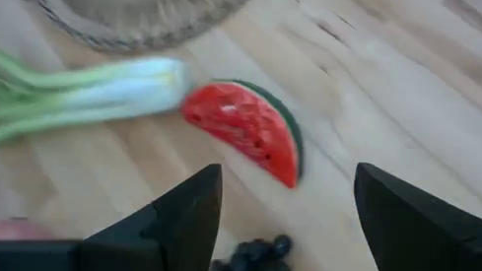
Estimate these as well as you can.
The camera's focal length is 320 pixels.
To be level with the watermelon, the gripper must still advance 7.5 in.
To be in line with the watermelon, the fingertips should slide 1.0 in left.
